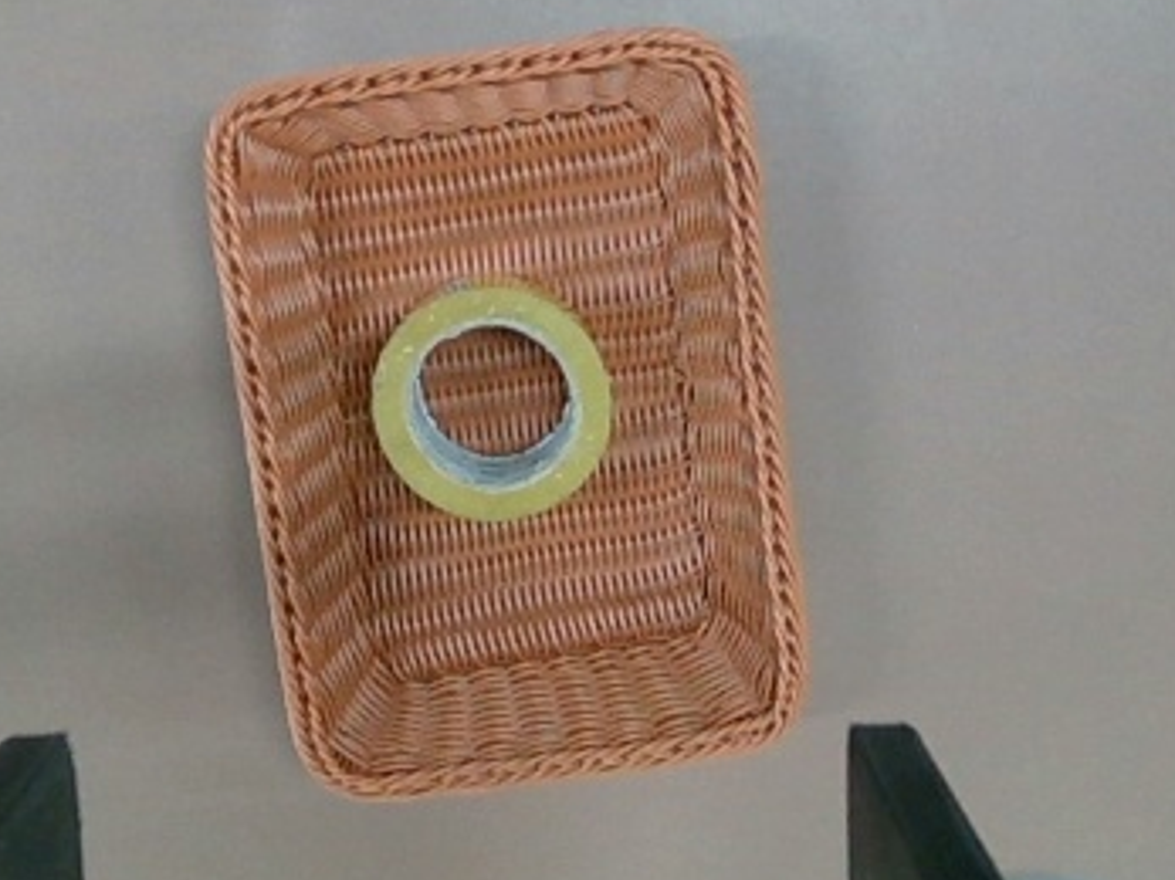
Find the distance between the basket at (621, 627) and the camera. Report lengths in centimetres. 67 centimetres
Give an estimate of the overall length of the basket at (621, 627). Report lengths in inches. 13 inches
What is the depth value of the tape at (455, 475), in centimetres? 63 centimetres
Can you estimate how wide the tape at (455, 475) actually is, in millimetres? 111 millimetres
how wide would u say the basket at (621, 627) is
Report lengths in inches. 10 inches
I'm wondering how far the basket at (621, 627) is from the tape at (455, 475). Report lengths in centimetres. 13 centimetres
